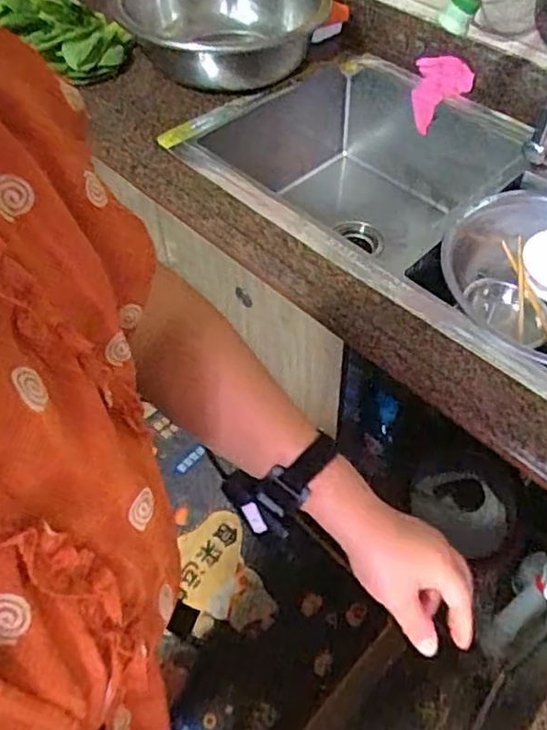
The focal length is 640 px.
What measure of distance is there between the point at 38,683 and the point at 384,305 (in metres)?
0.636

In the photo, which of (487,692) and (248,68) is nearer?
(248,68)

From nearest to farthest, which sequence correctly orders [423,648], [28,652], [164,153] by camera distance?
[28,652]
[423,648]
[164,153]

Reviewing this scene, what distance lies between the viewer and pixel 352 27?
1187mm

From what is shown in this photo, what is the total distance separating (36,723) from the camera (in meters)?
0.256

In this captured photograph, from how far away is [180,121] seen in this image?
1.041m

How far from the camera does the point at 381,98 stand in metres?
1.151

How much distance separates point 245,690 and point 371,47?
4.157ft

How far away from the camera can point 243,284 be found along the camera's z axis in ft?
3.330

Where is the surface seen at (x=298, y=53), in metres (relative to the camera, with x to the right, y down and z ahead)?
(0.040, -0.517, 1.003)

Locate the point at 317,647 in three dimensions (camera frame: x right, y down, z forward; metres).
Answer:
(0.093, 0.544, 1.333)

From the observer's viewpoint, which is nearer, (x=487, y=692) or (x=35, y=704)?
(x=35, y=704)

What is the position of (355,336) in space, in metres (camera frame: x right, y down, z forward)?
(0.102, -0.036, 0.783)

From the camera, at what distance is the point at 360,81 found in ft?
3.747

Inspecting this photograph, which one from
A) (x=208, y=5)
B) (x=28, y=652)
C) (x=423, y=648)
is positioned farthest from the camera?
(x=208, y=5)

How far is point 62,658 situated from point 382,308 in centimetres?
61.9

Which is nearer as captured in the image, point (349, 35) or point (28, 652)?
point (28, 652)

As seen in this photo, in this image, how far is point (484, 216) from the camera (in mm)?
963

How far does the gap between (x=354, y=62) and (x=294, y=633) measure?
112.3 centimetres

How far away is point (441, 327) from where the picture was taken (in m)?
0.808

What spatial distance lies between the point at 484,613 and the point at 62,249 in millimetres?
1193

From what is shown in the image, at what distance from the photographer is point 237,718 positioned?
1289 millimetres

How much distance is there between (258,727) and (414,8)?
1354 millimetres
